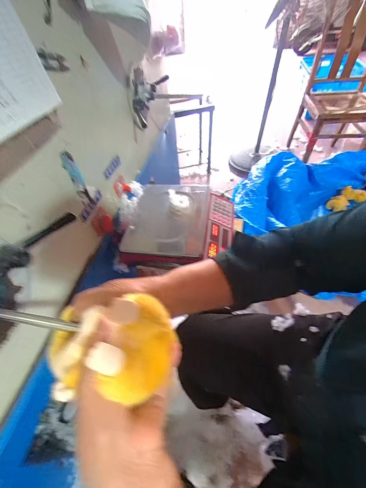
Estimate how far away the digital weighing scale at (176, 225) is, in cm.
67.8
